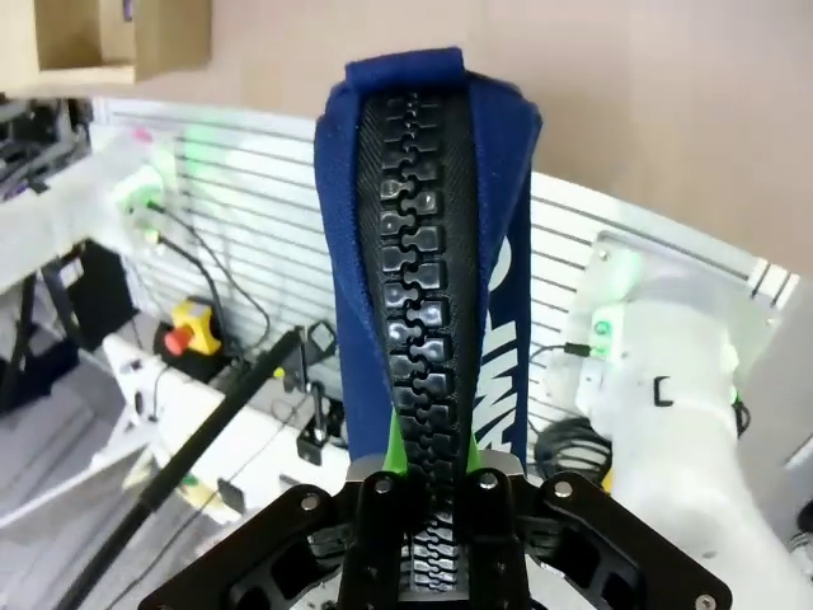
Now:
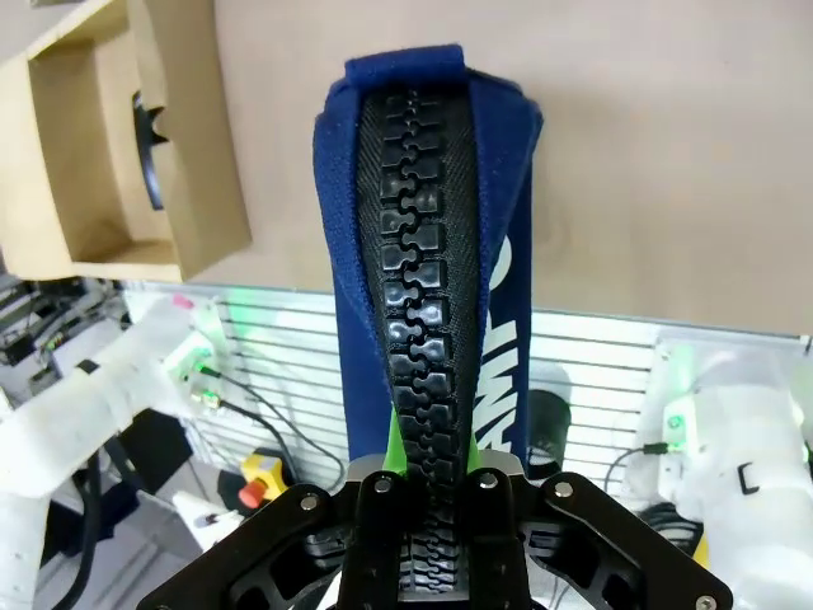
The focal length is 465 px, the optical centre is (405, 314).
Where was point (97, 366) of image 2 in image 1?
[47, 188]
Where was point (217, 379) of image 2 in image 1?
[161, 215]
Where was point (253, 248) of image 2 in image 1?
[211, 65]
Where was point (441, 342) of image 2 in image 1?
moved
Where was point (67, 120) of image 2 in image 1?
out of view
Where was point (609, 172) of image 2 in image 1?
[564, 30]
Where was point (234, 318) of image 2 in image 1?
[188, 155]
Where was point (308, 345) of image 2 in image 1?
[255, 188]
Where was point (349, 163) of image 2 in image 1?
on the gripper
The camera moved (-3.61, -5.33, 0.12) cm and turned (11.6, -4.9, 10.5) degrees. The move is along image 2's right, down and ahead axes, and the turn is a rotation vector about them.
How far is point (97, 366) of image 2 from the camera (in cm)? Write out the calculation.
Same point in image 1: (47, 188)
Lens distortion: too large to triangulate
Depth by eye: about 54.6 cm
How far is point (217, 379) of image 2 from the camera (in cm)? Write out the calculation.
Same point in image 1: (161, 215)
Lens distortion: too large to triangulate
Depth by eye: about 69.2 cm
